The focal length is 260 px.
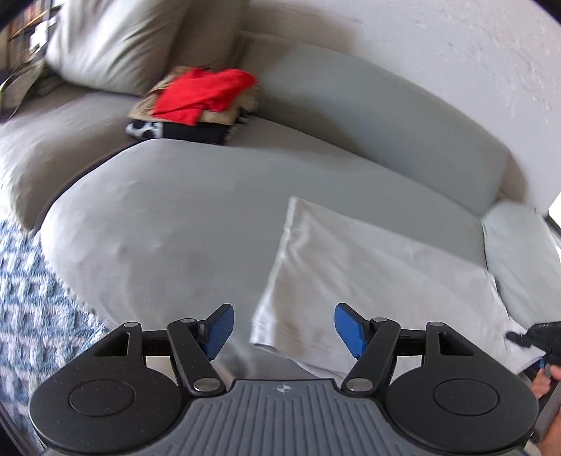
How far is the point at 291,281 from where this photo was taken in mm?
261

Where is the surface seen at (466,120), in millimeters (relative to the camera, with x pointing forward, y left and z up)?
(508, -496, 341)

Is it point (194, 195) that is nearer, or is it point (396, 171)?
point (194, 195)

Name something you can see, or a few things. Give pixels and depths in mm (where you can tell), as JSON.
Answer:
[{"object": "light cushion", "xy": [522, 253]}, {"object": "grey sofa", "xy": [196, 225], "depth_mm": 309}, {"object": "pale shirt", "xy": [382, 281], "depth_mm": 312}, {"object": "blue patterned rug", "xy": [32, 295]}]

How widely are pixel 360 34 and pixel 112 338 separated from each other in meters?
0.864

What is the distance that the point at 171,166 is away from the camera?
388 mm

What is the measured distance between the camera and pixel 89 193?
0.984ft

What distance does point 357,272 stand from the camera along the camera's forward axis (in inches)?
12.06

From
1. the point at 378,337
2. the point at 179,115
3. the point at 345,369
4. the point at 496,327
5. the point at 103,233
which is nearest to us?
the point at 378,337

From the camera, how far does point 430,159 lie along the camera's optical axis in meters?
0.577

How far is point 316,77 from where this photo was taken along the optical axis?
58.3 centimetres

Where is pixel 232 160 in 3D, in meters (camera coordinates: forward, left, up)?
(0.440, 0.093, 0.153)

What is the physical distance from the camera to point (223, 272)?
0.273 m

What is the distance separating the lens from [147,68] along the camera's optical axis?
0.499 metres

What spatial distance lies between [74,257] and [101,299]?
7.2cm

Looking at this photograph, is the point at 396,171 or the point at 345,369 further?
the point at 396,171

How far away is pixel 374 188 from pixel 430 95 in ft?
1.157

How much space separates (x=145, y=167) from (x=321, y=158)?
0.351m
